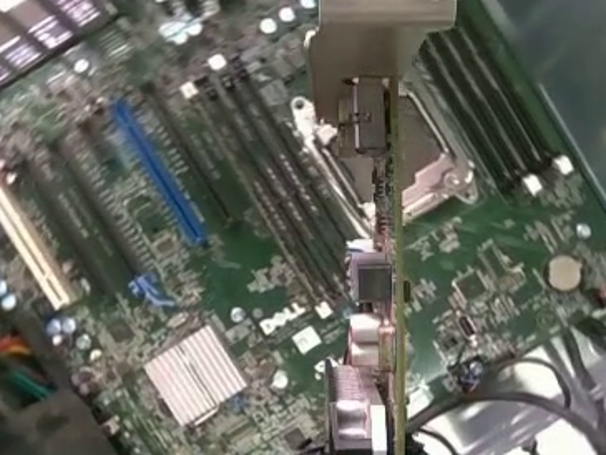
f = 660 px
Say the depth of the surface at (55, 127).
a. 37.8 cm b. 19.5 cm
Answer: a. 37.8 cm
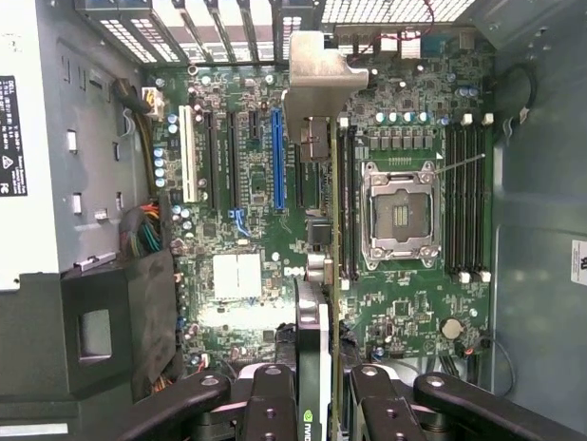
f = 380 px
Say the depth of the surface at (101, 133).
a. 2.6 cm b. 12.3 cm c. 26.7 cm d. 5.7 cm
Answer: c. 26.7 cm
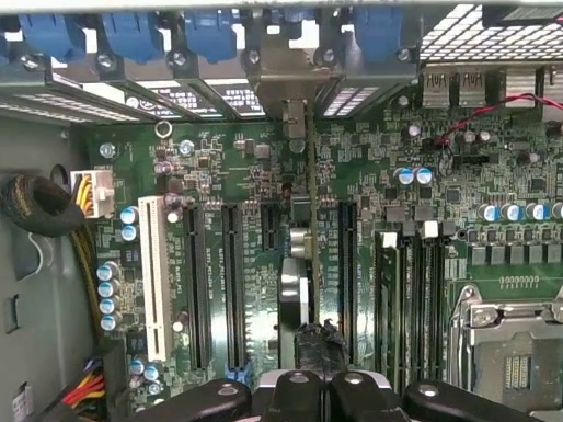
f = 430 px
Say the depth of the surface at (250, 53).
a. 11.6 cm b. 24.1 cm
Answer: a. 11.6 cm
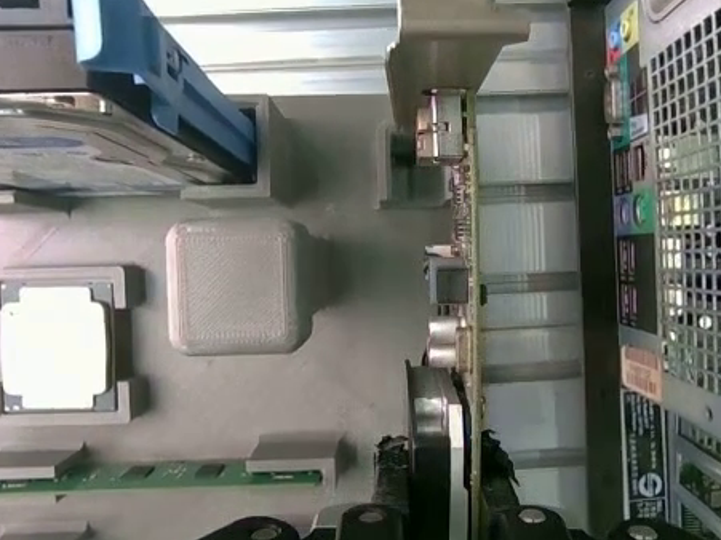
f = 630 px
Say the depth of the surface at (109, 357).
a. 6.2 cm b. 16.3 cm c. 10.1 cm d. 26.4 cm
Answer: d. 26.4 cm
